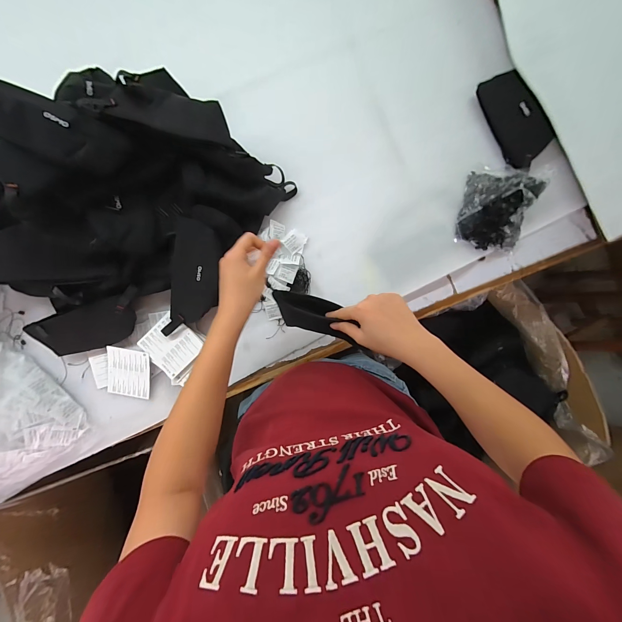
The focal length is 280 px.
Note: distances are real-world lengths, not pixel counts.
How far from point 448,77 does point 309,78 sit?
1.025ft

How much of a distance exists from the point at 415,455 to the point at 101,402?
2.020ft

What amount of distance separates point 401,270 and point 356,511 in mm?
491

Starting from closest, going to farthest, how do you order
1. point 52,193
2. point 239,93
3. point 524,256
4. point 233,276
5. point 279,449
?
point 279,449 → point 233,276 → point 52,193 → point 524,256 → point 239,93

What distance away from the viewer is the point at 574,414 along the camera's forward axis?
81.2 cm

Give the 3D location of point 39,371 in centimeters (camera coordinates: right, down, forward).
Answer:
(-53.4, 11.9, 55.7)

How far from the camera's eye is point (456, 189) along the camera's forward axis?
60.2 cm

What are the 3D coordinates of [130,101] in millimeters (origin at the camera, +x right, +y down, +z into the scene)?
(-294, -341, 459)

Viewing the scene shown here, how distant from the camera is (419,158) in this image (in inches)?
24.57

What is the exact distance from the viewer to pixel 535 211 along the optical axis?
553 mm

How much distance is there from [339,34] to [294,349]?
71.4cm

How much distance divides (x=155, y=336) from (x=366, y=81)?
71.4cm

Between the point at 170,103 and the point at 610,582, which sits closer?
the point at 610,582

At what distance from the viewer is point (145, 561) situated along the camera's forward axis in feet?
0.760

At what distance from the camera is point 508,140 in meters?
0.587

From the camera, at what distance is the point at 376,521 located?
0.191 metres

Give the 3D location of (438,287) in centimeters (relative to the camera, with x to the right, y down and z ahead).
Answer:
(27.4, -5.1, 60.6)

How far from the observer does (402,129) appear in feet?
2.061

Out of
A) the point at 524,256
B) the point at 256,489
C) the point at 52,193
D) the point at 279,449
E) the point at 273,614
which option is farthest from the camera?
the point at 524,256

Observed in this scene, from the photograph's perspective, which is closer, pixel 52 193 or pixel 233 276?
pixel 233 276

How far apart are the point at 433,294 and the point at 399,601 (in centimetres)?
52.9

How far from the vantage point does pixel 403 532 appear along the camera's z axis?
0.605ft

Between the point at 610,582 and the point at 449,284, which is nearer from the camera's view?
the point at 610,582
